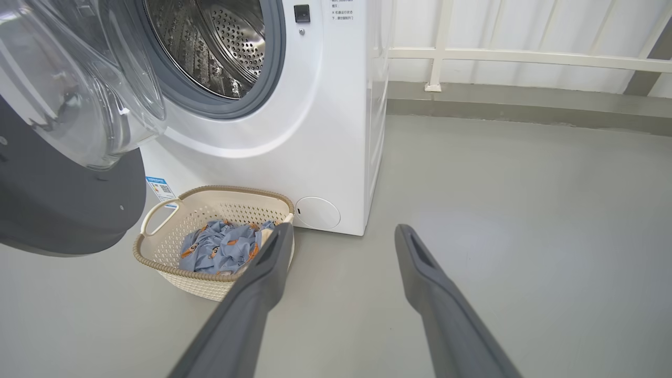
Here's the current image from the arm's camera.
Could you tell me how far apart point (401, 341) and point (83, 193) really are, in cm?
~48.3 cm

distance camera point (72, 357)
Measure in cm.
Looks like 43.8 cm.

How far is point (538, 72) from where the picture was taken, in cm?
The camera is 105.3 cm from point (538, 72).

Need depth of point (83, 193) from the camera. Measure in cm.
Depth: 27.3 cm.

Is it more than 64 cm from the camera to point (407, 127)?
Yes

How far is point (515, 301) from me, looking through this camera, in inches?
18.2 in.

